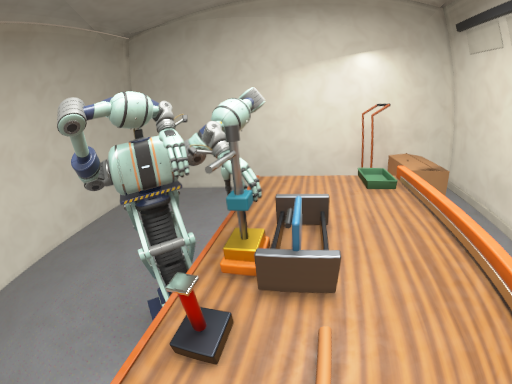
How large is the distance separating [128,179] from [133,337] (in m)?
1.182

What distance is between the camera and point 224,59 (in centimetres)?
319.0

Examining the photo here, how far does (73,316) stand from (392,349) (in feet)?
7.103

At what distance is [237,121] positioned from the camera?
0.711 metres

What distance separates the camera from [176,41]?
3195 mm

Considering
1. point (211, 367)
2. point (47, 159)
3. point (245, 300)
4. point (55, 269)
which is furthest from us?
point (47, 159)

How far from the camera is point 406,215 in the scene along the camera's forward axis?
79.5 cm

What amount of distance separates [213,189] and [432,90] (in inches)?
166.56

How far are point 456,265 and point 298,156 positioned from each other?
3180 mm

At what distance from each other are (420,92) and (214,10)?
12.079ft

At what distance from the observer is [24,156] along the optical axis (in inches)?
68.94

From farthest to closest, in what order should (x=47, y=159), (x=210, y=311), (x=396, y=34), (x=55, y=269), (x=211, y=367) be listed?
(x=396, y=34)
(x=47, y=159)
(x=55, y=269)
(x=210, y=311)
(x=211, y=367)

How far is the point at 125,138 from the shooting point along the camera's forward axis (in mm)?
3752

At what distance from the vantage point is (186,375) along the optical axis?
12.30 inches

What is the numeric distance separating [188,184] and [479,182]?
5.051 m

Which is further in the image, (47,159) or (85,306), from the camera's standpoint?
(47,159)

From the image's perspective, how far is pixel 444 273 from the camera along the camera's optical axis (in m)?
0.454

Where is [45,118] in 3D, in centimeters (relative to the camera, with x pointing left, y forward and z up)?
(295.9, 201.3, 103.3)

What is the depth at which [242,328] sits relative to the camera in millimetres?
427

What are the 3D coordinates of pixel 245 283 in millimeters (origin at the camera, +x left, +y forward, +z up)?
(28, 568, -247)

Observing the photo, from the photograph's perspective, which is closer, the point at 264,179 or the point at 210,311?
the point at 210,311

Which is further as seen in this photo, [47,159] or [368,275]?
[47,159]

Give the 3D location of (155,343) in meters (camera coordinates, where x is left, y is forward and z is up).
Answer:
(0.223, 0.380, -0.336)
